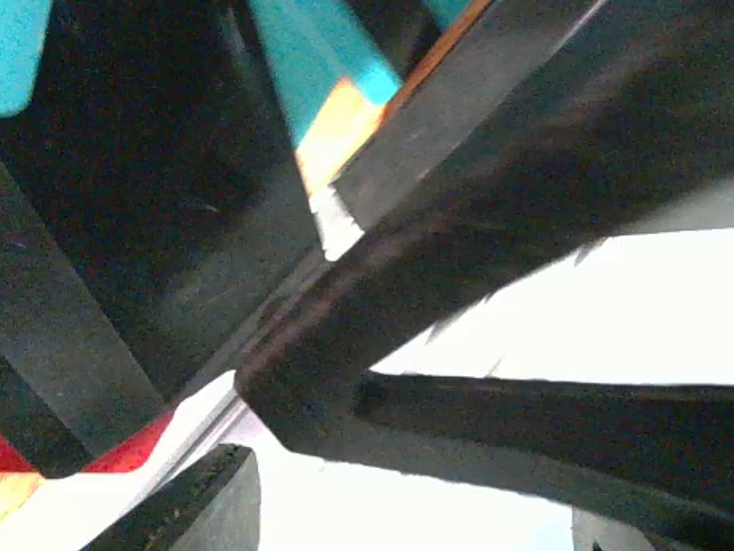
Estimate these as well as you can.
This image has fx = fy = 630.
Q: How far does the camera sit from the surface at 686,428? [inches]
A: 2.4 inches
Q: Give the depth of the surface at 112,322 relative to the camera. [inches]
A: 3.5 inches
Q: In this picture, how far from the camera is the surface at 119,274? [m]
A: 0.086 meters
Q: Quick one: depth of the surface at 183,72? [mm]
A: 78 millimeters
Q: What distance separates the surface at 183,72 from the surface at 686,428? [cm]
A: 7.0 centimeters
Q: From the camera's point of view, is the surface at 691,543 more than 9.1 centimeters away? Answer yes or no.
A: No
